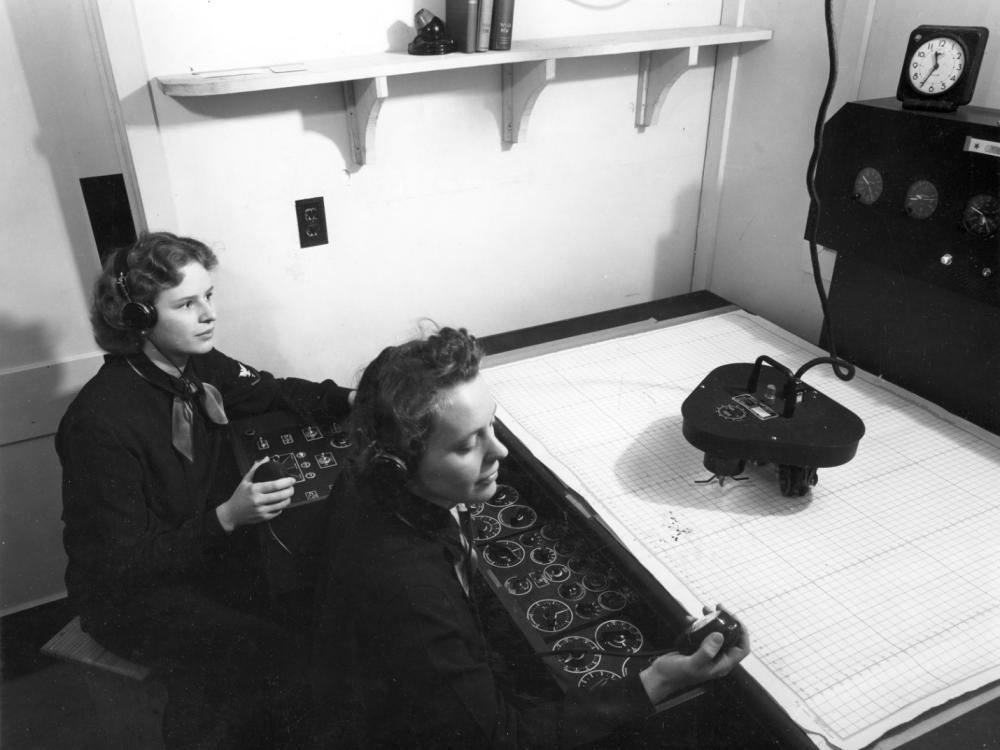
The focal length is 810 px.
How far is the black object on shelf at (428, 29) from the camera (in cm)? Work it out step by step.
Endpoints: (425, 8), (425, 55)
Physical size ≈ 9.3 cm
Size in the image = 55 − 8 = 47 px
Depth = focal length × physical size / size in the image = 810 × 9.3 / 47 = 160.3 cm
